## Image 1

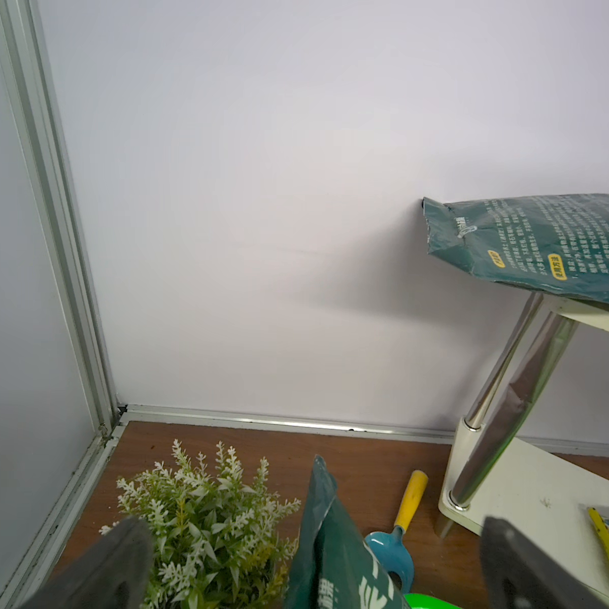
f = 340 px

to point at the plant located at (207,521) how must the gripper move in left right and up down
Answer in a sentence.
Correction is 7.7 cm left and 15.5 cm down.
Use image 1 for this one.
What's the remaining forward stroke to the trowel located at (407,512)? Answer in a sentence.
That'd be 24.1 cm.
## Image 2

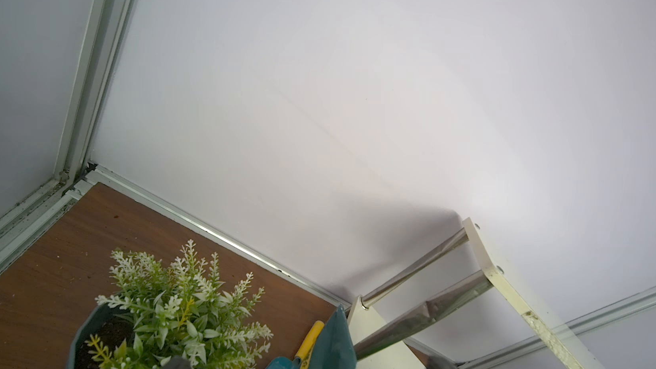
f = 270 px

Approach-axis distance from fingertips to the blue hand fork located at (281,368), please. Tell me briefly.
Approx. 21.0 cm.
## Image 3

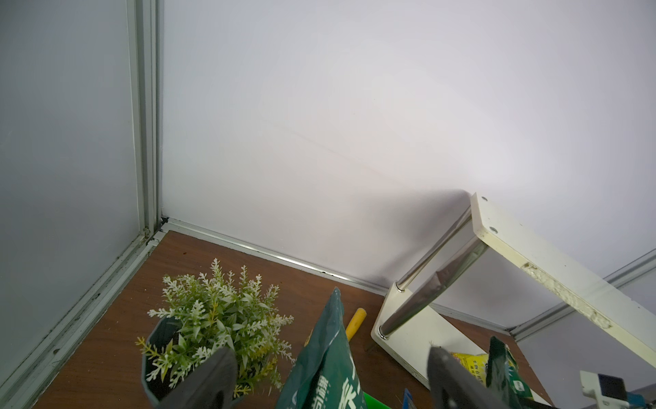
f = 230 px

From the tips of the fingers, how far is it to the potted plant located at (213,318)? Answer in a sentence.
It's 19.3 cm.
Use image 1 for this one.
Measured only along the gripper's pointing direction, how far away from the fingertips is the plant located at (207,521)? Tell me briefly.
About 10.6 cm, forward only.
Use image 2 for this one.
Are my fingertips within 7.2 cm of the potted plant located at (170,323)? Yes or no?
No.
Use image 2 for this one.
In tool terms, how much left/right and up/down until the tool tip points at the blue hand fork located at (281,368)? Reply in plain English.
3.5 cm left and 32.6 cm down to line up with the blue hand fork located at (281,368).
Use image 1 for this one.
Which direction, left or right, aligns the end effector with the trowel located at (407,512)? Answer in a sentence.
For the trowel located at (407,512), it's right.
